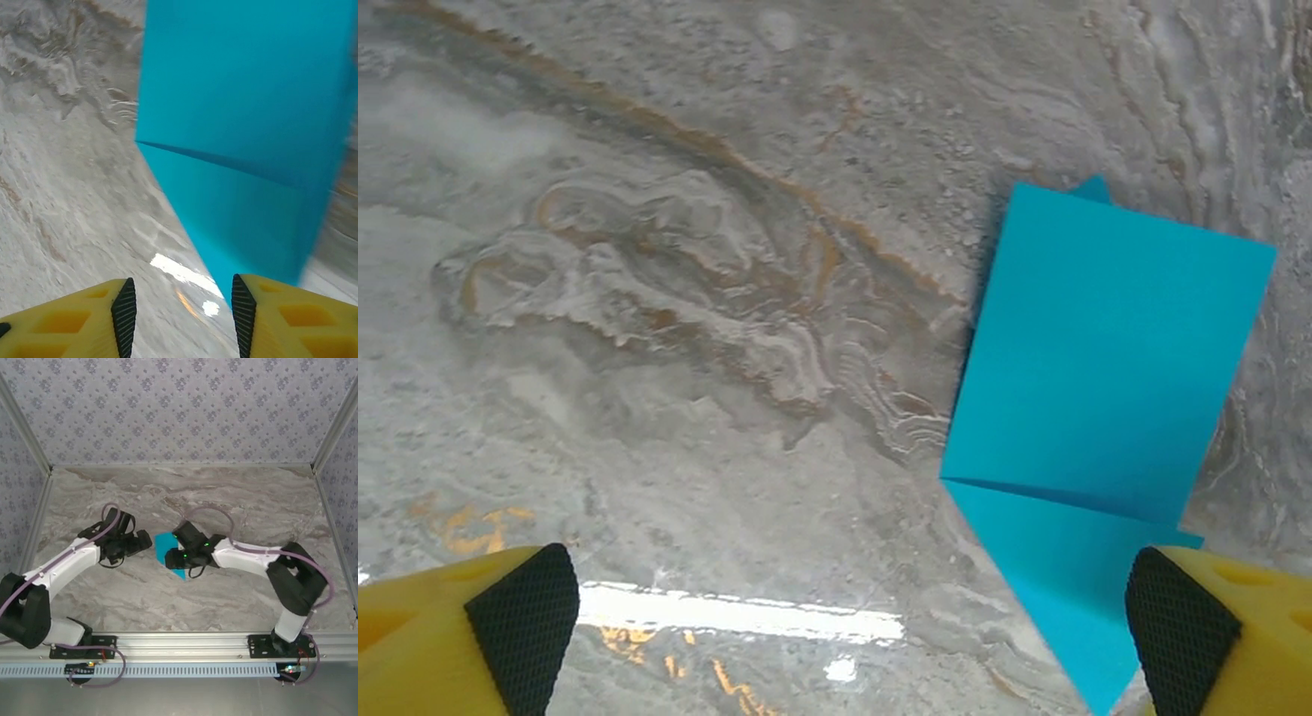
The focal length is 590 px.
- How do the point at (1032, 434) and the point at (684, 446) compare, which is closer to the camera?
- The point at (684, 446).
- Which of the point at (404, 323) or the point at (1027, 372) is the shorter distance from the camera?
- The point at (404, 323).
- From the camera, how far is the folded cyan paper sheet @ (1104, 359)?
- 7 in.
- What depth would a depth sensor at the camera report for the point at (365, 545)?
- 6 in.
- Estimate depth: the point at (1285, 568).
- 10 in.
- How much distance separates the camera from the point at (994, 229)?
- 7 in.
